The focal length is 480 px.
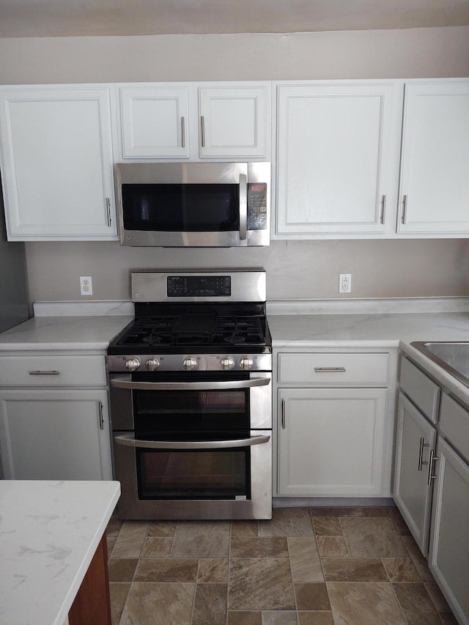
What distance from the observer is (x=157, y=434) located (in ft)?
7.17

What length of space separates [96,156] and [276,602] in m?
2.08

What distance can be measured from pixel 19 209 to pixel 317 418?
5.81 feet

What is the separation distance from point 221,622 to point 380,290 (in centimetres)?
180

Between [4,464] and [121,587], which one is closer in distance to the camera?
[121,587]

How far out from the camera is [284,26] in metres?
2.37

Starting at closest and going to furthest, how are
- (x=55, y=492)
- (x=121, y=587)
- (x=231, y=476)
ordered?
(x=55, y=492) < (x=121, y=587) < (x=231, y=476)

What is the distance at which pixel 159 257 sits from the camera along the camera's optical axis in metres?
2.67

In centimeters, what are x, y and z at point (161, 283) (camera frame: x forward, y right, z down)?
(259, -39, -15)

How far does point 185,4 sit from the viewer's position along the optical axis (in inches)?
82.7

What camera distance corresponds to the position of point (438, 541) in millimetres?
1727

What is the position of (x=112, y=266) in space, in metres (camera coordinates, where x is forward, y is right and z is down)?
(2.69, -0.69, -0.26)

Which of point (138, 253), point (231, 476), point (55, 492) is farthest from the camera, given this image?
point (138, 253)

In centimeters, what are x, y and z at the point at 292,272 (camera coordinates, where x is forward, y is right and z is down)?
(268, 33, -22)

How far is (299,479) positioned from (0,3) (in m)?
2.55

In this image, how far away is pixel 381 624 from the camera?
5.56ft

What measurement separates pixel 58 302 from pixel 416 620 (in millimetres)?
2246

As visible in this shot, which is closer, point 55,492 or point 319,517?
point 55,492

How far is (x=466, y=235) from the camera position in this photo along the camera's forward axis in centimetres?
234

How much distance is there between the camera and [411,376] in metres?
2.02

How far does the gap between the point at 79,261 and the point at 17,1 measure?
123 centimetres

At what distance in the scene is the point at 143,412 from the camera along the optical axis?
219cm

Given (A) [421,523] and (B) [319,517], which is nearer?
(A) [421,523]
